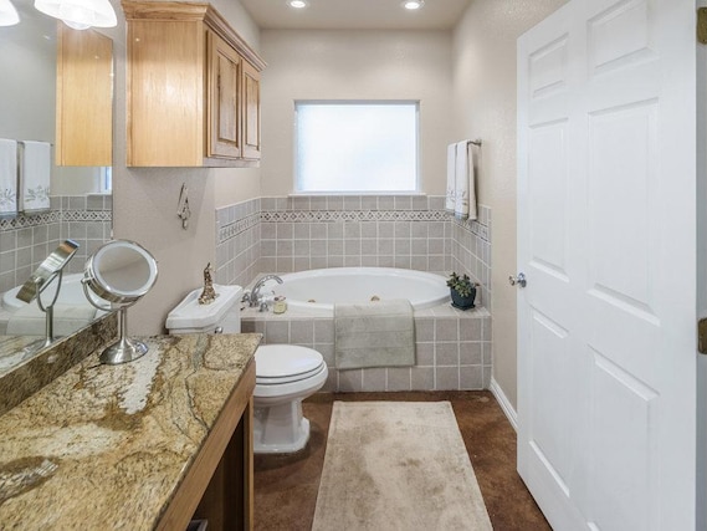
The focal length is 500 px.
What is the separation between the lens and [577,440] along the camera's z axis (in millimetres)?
1645

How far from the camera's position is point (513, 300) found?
2.76 m

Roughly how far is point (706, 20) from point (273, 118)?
3735 mm

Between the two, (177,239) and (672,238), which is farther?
(177,239)

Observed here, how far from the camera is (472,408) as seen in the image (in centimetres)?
295

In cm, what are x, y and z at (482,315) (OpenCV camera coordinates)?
(83, 32, 321)

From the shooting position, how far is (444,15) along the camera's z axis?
3.94m

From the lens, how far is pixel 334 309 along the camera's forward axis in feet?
10.7

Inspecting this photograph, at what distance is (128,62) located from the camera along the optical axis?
190 centimetres

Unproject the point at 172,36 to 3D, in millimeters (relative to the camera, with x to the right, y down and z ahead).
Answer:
(-678, -856, 1895)

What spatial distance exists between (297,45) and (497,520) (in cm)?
390

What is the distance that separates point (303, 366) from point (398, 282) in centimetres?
207

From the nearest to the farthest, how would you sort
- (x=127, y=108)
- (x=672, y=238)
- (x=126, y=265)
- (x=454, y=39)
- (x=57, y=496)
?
(x=57, y=496), (x=672, y=238), (x=126, y=265), (x=127, y=108), (x=454, y=39)

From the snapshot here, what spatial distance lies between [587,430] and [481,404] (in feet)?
4.77

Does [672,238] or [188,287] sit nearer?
[672,238]

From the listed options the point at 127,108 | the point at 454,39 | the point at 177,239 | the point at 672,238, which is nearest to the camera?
the point at 672,238

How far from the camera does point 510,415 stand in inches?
109

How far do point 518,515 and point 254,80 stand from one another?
7.85 ft

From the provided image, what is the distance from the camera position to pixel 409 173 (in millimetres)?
4583

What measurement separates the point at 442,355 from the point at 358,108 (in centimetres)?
245

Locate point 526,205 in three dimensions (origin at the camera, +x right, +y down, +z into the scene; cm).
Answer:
(70, -24, 201)

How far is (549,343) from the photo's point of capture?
184cm
